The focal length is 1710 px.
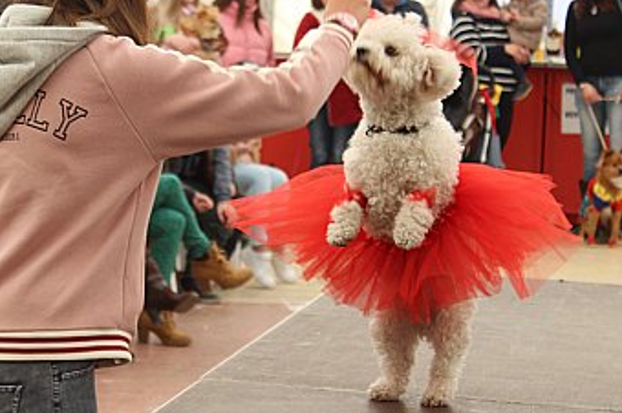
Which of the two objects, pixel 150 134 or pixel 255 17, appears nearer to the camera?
pixel 150 134

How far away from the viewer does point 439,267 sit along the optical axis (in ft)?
10.4

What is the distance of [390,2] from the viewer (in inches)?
394

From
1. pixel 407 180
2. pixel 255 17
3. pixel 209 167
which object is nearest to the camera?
pixel 407 180

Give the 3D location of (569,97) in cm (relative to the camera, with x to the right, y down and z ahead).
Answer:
(167, -70, 1110)

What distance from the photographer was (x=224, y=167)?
8002mm

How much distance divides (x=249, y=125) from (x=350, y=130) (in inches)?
292

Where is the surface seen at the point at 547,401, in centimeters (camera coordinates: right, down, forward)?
(45, 37, 328)

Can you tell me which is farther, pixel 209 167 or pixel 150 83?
pixel 209 167

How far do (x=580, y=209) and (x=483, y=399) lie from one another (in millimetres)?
7729

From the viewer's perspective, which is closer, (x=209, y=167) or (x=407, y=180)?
(x=407, y=180)

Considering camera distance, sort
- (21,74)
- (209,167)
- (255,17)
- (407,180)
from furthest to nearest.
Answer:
1. (255,17)
2. (209,167)
3. (407,180)
4. (21,74)

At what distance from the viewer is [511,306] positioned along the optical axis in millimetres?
4338

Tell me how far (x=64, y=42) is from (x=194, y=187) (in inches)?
218

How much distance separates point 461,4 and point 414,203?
24.3ft

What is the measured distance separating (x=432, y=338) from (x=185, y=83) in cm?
103

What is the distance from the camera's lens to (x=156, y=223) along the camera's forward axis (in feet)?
24.0

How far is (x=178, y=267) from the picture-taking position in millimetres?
7852

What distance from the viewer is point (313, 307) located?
4312mm

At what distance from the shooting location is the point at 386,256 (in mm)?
3223

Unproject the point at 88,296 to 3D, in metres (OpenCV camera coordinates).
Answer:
(-0.32, 0.13, 2.47)

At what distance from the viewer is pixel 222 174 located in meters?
8.02

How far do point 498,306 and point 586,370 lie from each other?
29.8 inches
